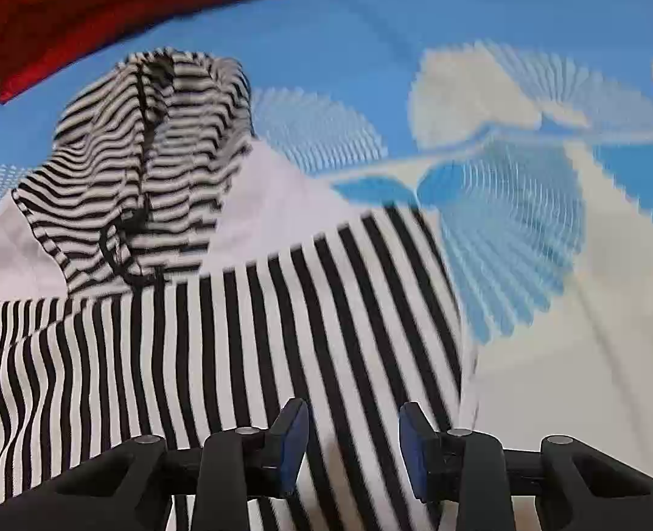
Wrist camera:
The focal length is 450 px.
Q: Between the spot at [2, 491] and the spot at [20, 338], which is nearer the lens?
[1] the spot at [2, 491]
[2] the spot at [20, 338]
A: [1] the spot at [2, 491]
Q: Q: distance between the spot at [71, 373] and the striped sleeve at pixel [237, 359]?
[1] 42.3 centimeters
[2] 12.1 centimeters
[3] 22.6 centimeters
A: [2] 12.1 centimeters
Q: Find the distance between the spot at [100, 277] and the camera.
[1] 81.7 centimeters
[2] 50.0 centimeters
[3] 30.6 centimeters
[4] 18.8 centimeters
A: [3] 30.6 centimeters
